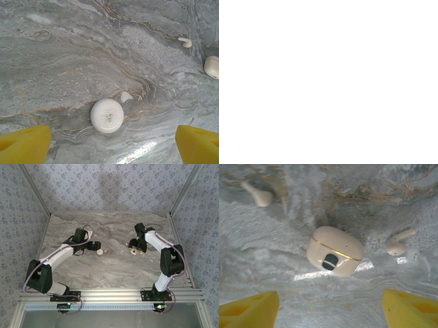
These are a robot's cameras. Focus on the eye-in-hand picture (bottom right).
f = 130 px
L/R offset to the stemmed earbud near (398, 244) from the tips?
Right by 6.5cm
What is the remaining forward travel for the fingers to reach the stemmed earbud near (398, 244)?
About 4.5cm
